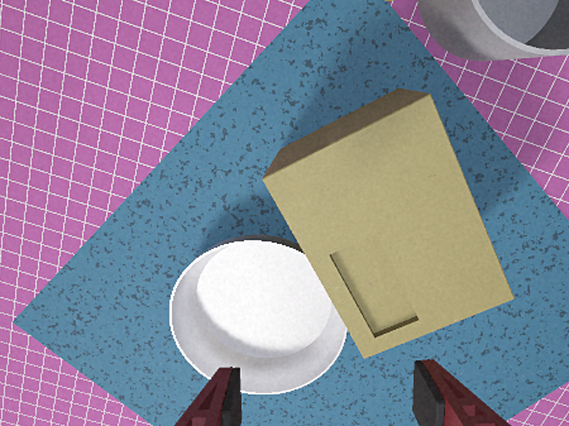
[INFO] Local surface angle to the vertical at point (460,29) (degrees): 0
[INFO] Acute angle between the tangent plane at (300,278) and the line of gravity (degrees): 90
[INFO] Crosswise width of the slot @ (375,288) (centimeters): 2.4
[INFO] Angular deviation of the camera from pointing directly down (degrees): 20
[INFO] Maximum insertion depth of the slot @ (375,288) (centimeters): 0.4
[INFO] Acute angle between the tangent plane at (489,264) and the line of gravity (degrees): 90
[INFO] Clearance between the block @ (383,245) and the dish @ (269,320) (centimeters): 0.4
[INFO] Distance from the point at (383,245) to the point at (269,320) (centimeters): 13.2
